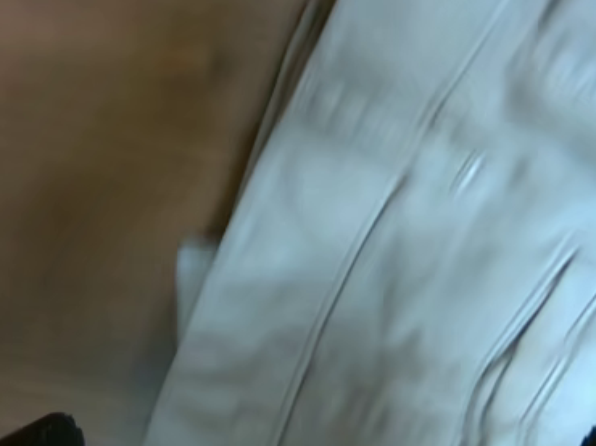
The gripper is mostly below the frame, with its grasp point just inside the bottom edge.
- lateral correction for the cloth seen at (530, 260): Right.
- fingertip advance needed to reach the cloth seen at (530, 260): 10.1 cm.
